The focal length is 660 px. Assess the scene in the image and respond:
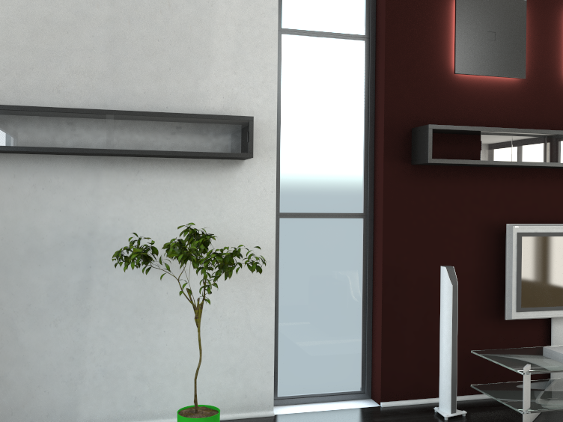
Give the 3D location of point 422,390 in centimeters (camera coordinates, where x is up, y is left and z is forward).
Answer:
(-150, -118, 552)

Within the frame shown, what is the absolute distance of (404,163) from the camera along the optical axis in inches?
214

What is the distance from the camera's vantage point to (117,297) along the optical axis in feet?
16.1

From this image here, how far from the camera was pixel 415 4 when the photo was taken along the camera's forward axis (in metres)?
5.43

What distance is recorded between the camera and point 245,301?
5.13 m

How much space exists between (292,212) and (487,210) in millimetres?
1691

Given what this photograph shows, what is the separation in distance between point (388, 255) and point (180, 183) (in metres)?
1.78

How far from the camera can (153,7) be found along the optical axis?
4.91m

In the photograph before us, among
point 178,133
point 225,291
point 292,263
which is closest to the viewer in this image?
point 178,133

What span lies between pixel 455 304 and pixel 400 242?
2.22 ft

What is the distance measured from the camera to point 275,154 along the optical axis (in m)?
5.17

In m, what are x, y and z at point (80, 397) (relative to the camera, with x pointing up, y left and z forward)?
(-1.34, 1.44, 4.85)

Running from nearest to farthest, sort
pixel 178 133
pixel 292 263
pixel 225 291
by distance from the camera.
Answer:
pixel 178 133 → pixel 225 291 → pixel 292 263

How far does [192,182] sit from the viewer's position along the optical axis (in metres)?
5.01

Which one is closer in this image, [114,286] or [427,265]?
[114,286]

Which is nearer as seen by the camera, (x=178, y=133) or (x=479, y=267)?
(x=178, y=133)

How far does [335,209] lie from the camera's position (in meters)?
5.52

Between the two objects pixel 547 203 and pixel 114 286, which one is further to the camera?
pixel 547 203

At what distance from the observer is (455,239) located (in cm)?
557

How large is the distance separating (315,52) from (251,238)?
1.64 m

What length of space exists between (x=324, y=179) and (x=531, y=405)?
2.37m

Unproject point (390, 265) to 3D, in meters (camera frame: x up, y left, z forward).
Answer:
(-0.45, -0.89, 5.42)

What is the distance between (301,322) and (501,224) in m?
1.92
